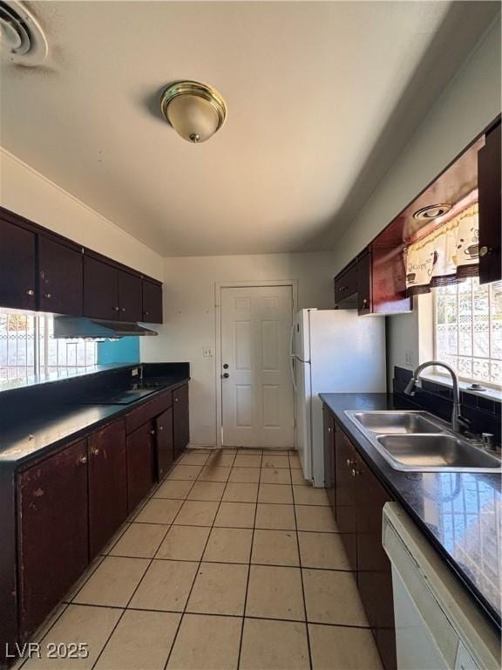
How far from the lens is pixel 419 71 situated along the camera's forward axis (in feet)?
3.47

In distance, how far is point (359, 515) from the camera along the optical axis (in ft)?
4.61

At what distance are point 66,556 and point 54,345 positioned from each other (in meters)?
2.50

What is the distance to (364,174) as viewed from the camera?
177 cm

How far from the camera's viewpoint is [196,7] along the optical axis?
856 mm

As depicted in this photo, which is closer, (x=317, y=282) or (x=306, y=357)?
(x=306, y=357)

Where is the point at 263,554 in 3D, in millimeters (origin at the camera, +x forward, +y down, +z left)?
(1806, 1409, -81)

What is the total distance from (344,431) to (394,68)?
66.1 inches

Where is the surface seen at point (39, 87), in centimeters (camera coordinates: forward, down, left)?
(111, -98, 84)

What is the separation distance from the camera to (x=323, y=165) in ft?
5.49

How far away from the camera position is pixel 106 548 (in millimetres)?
1892

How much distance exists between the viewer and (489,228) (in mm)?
907

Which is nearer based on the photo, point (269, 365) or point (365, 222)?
point (365, 222)

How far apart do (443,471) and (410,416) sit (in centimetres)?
78

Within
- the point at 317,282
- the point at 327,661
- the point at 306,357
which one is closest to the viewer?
the point at 327,661

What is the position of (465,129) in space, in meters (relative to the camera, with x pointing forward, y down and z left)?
(1.01, -0.74, -0.77)

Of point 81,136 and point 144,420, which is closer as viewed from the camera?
point 81,136

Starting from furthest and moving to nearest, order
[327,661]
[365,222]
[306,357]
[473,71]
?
[306,357] > [365,222] > [327,661] > [473,71]

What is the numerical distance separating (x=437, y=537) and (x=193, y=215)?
2428 mm

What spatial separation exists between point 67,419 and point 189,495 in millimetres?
1281

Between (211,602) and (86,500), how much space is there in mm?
884

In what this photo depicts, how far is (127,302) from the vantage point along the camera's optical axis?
2.73 metres

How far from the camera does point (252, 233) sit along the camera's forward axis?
280 centimetres
